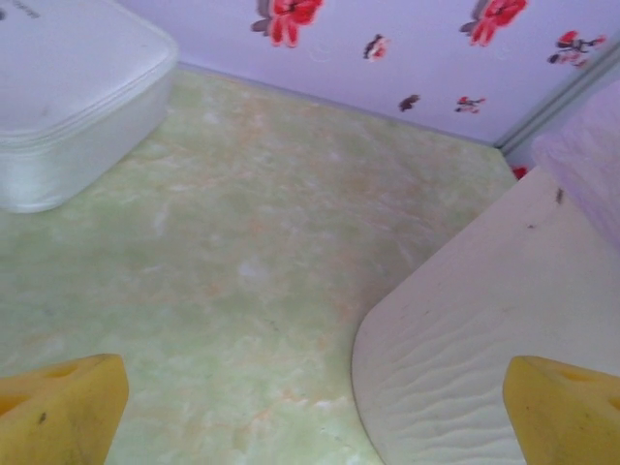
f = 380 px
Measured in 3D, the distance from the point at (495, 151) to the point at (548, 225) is 70.6 centimetres.
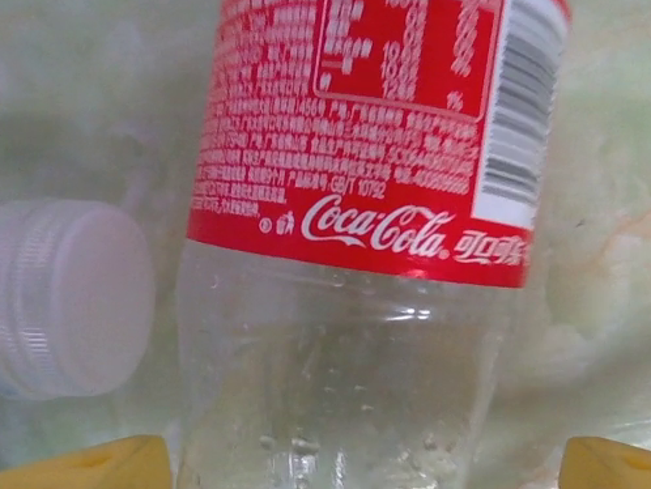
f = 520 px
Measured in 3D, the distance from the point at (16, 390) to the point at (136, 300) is 2.9 centimetres.
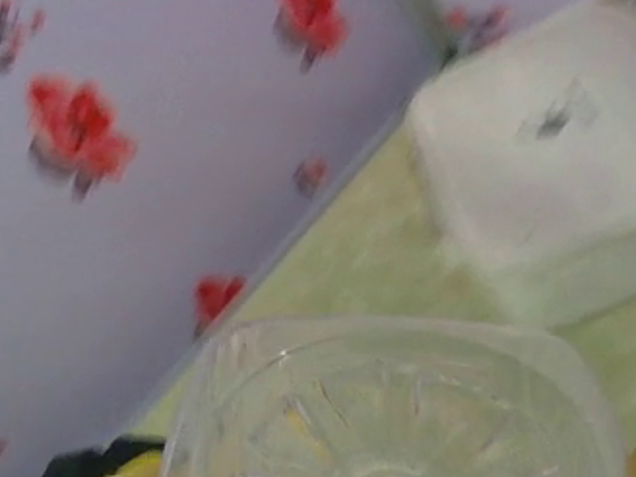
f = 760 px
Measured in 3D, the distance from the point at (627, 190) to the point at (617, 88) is 10.8 centimetres.
